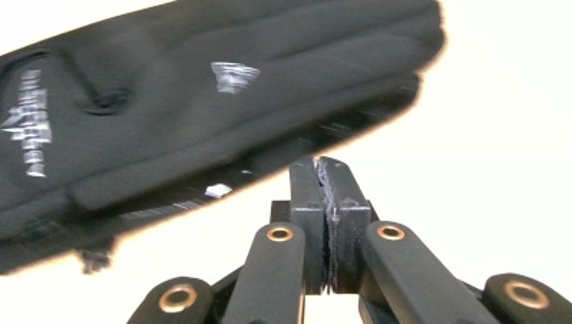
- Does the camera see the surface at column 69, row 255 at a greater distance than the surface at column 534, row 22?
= no
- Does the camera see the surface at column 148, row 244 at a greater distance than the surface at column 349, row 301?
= yes
